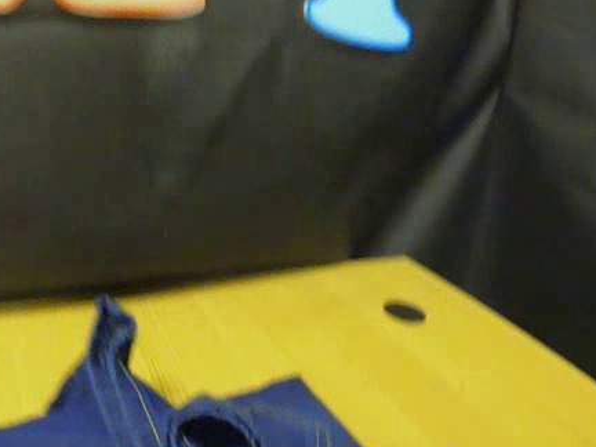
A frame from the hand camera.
More than 100 cm between the camera and pixel <311, 156>? Answer yes or no.
No

Please tell me the depth of pixel <370, 131> as seen from the camera. Round it.
Pixel <370, 131> sits about 56 cm away.

Distance of pixel <360, 415> from the lens? Round it.
It's about 33 cm away.

Looking at this photo, what's the depth of the pale yellow wooden table at <530, 417>? Round it.
Maybe 35 cm.

What's the depth to pixel <498, 28>? Round it.
Depth: 60 cm.

